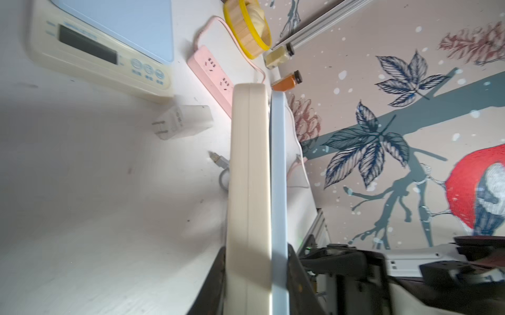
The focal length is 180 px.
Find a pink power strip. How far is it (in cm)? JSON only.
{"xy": [202, 62], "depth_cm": 32.1}
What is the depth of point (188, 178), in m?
0.27
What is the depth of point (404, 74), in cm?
63.5
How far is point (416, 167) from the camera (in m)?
0.64
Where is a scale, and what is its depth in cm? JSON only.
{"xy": [106, 42], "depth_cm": 19.9}
